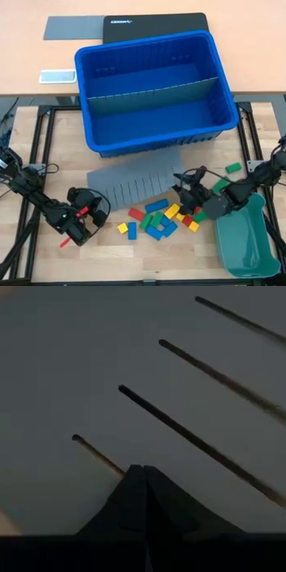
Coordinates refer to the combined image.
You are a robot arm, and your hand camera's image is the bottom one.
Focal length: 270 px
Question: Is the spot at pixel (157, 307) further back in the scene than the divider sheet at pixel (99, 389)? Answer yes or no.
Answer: Yes.

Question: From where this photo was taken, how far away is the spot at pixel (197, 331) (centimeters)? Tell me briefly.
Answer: The depth of the spot at pixel (197, 331) is 16.4 cm.

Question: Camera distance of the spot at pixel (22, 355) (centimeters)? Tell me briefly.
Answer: Along the camera's viewing axis, the spot at pixel (22, 355) is 13.5 cm out.

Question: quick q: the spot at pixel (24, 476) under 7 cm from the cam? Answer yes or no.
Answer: No.

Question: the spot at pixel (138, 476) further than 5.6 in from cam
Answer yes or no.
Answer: No.

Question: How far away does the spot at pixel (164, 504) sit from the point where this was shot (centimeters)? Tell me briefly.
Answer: In this image, the depth of the spot at pixel (164, 504) is roughly 7.3 cm.

